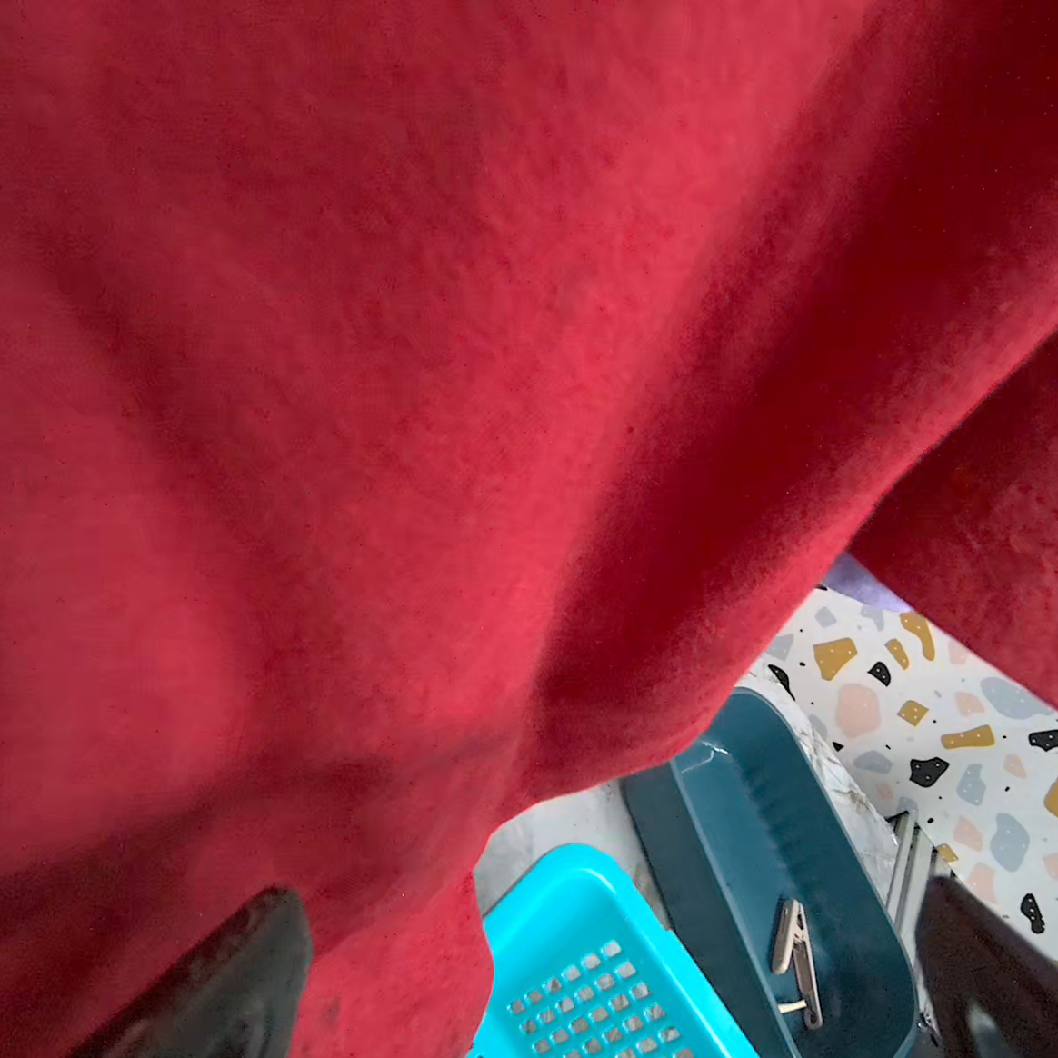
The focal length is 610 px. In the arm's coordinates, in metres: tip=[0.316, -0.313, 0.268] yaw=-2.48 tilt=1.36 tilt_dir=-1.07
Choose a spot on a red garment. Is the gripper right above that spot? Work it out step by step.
Red garment: pixel (347, 376)
Going straight down, the gripper lands at: (396, 1041)
Error right in the picture: about -0.064 m
Error up in the picture: about 0.020 m
Picture right, in the arm's axes = (cos(yaw), sin(yaw)) = (cos(-2.48), sin(-2.48)) = (-0.789, -0.614)
Picture up, in the arm's axes = (-sin(yaw), cos(yaw)) = (0.614, -0.789)
Move = error right * picture right + error up * picture up = -0.064 * (-0.789, -0.614) + 0.020 * (0.614, -0.789) = (0.063, 0.024) m
Target = tip + move = (0.316, -0.313) + (0.063, 0.024) = (0.379, -0.289) m
Distance to move = sqrt(0.063^2 + 0.024^2) = 0.067 m
Lined up (within 0.02 m)? 0.067 >= 0.02, so no
